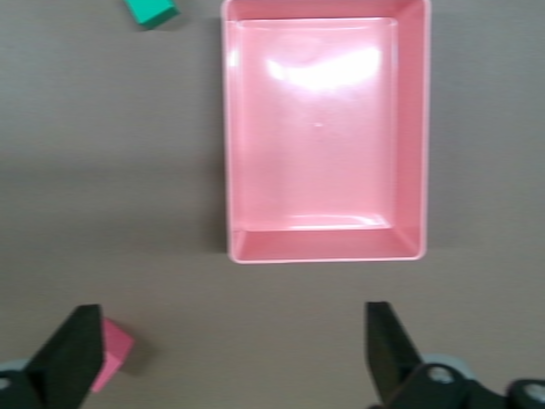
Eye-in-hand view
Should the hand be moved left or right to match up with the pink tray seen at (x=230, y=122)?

left

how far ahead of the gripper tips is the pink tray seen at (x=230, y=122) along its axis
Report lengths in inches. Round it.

Around 17 inches to go.

